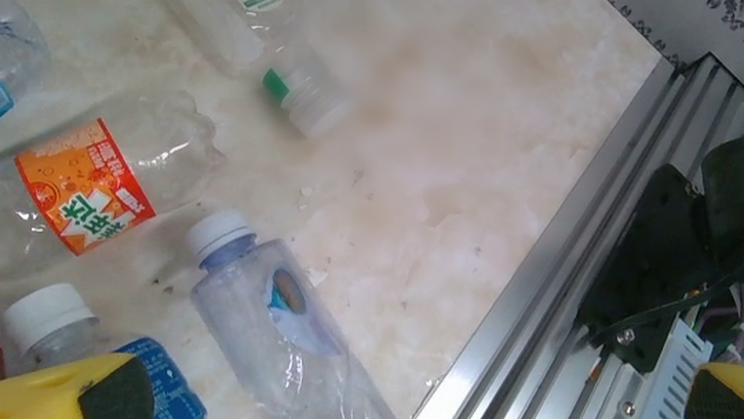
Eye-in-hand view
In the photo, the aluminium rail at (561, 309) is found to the right of the gripper.
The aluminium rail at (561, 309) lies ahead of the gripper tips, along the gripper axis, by 252 mm.
